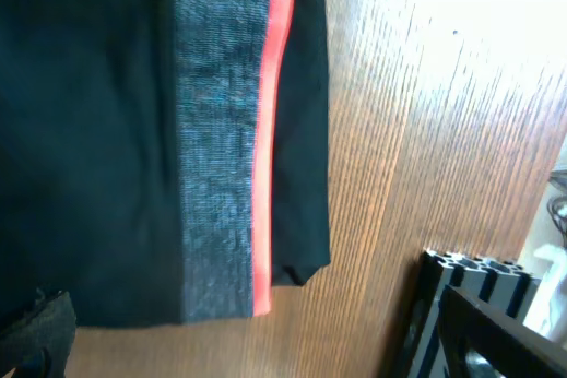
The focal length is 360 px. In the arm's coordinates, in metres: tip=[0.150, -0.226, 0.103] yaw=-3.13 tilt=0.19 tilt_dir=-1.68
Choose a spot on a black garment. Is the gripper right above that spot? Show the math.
Black garment: at (57, 84)
Where the gripper would land: (239, 208)
Offset right in the picture: about -0.096 m
Offset up in the picture: about 0.060 m
Picture right, in the arm's axes = (cos(yaw), sin(yaw)) = (cos(-3.13), sin(-3.13)) = (-1.000, -0.012)
Picture up, in the arm's axes = (-sin(yaw), cos(yaw)) = (0.012, -1.000)
Move = offset right * picture right + offset up * picture up = -0.096 * (-1.000, -0.012) + 0.060 * (0.012, -1.000) = (0.097, -0.059) m
New position = tip + move = (0.150, -0.226) + (0.097, -0.059) = (0.247, -0.285) m
Length of the move = sqrt(0.097^2 + (-0.059)^2) = 0.114 m
Lined up (within 0.02 m)? 0.114 >= 0.02, so no
